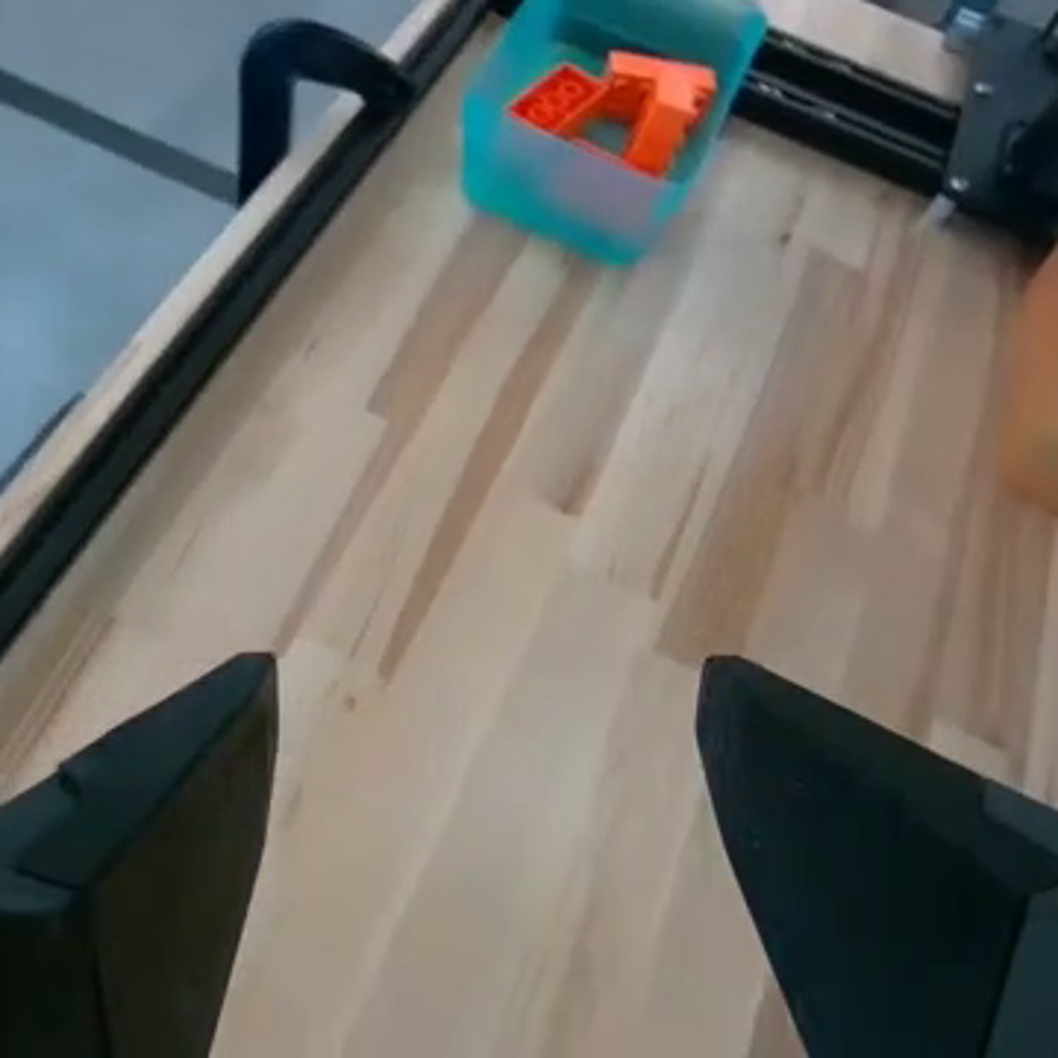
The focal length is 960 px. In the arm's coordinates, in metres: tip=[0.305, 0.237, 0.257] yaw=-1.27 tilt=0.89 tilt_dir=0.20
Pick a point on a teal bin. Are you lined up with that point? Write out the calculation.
Teal bin: pixel (551, 186)
Going straight down, the gripper lands at: (361, 972)
Error right in the picture ≈ 0.087 m
Error up in the picture ≈ 0.375 m
Picture right, in the arm's axes = (cos(yaw), sin(yaw)) = (cos(-1.27), sin(-1.27)) = (0.296, -0.955)
Picture up, in the arm's axes = (-sin(yaw), cos(yaw)) = (0.955, 0.296)
Move = error right * picture right + error up * picture up = 0.087 * (0.296, -0.955) + 0.375 * (0.955, 0.296) = (0.384, 0.028) m
Target = tip + move = (0.305, 0.237) + (0.384, 0.028) = (0.689, 0.265) m
Distance to move = sqrt(0.384^2 + 0.028^2) = 0.385 m
Lined up (within 0.02 m)? 0.385 >= 0.02, so no
